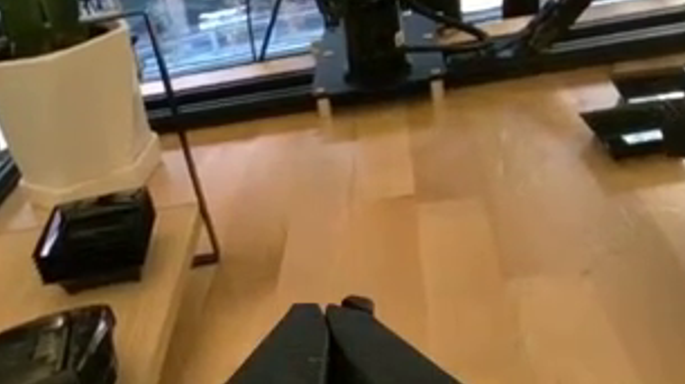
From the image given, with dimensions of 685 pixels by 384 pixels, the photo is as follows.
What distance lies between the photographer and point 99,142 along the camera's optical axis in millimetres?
607

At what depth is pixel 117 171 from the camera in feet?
2.054

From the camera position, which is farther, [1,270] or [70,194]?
[70,194]

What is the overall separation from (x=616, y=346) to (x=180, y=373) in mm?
237

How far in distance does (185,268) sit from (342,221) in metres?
0.143

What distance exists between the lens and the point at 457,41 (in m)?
0.794

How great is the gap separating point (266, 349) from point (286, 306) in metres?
0.378

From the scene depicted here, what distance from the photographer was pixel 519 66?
72.4cm

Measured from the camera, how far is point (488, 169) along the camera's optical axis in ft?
1.901

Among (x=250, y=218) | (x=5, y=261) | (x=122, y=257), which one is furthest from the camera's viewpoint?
(x=250, y=218)

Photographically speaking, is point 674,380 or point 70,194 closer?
point 674,380

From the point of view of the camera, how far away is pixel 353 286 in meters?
0.470

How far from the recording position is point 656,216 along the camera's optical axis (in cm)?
48.9

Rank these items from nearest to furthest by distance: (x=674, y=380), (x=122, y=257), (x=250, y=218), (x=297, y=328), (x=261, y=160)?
(x=297, y=328) → (x=674, y=380) → (x=122, y=257) → (x=250, y=218) → (x=261, y=160)

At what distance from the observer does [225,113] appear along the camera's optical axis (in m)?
0.746

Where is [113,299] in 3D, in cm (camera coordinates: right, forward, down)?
(-13.4, 41.0, 6.3)

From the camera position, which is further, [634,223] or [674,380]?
[634,223]

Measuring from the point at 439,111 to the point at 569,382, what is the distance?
1.193 feet

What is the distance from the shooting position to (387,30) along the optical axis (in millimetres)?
711

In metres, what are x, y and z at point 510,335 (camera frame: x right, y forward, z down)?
(0.090, 0.408, 0.079)

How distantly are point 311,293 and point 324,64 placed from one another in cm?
37.0

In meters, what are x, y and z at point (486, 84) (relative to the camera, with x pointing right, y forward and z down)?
(0.136, 0.729, -0.104)

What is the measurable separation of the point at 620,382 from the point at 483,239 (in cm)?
14.7
